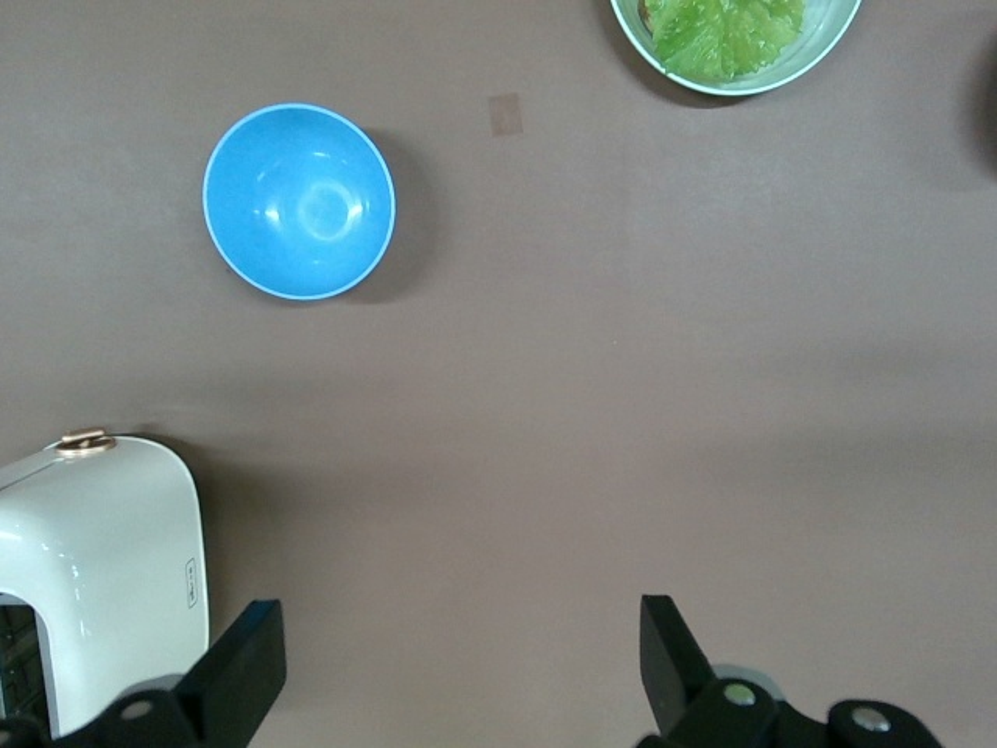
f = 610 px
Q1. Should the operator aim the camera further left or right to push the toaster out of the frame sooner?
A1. Right.

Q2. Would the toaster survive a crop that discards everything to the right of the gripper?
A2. Yes.

